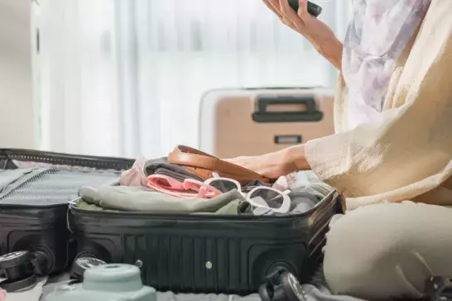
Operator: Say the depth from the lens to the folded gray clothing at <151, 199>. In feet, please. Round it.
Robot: About 5 ft
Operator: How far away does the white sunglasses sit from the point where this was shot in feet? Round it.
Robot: About 5 ft
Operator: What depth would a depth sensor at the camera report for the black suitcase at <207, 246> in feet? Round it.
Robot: About 5 ft
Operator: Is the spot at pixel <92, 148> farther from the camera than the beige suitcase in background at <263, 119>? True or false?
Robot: True
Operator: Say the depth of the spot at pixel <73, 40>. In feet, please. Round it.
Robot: About 10 ft
